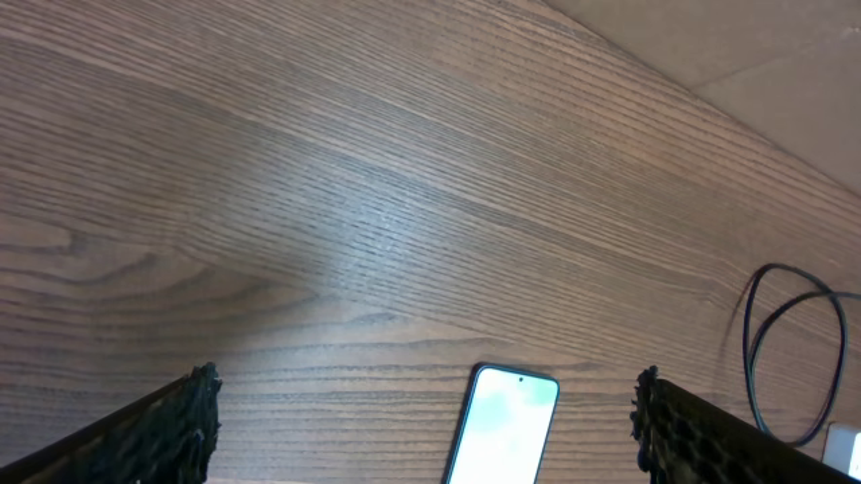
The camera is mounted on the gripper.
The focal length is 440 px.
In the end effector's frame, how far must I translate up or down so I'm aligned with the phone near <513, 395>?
17.3 cm down.
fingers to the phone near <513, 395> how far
~25.1 cm.
